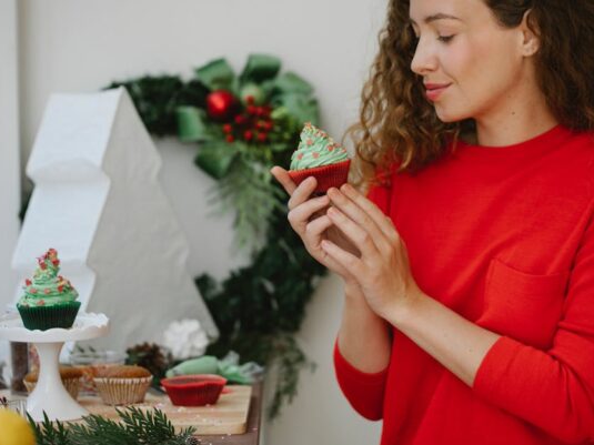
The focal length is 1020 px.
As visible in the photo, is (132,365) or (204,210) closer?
(132,365)

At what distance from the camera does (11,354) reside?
210 centimetres

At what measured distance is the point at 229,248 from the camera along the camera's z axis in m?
2.84

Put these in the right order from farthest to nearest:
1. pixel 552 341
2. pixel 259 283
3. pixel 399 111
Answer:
pixel 259 283
pixel 399 111
pixel 552 341

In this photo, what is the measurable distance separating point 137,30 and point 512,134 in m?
1.48

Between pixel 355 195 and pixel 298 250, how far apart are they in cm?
129

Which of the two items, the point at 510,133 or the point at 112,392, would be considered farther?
the point at 112,392

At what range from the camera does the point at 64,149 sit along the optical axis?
2.35 metres

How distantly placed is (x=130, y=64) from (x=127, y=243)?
2.09 ft

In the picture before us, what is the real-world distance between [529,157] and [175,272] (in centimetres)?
118

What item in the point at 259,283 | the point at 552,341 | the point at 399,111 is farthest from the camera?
the point at 259,283

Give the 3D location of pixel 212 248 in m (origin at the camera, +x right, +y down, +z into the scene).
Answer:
(-0.23, 0.07, 2.84)

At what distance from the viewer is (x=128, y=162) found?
2426 mm

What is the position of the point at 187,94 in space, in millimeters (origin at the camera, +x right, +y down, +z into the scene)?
(-289, -337, 2712)

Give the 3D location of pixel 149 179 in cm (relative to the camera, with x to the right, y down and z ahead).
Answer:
(-35, -10, 247)

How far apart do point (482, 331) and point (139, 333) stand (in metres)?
1.19

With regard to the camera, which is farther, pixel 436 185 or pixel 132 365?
pixel 132 365

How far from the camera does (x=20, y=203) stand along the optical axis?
2617mm

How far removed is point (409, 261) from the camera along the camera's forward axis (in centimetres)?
152

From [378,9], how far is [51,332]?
1513 millimetres

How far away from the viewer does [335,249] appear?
1430 mm

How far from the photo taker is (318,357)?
2.93 metres

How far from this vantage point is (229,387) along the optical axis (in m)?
2.13
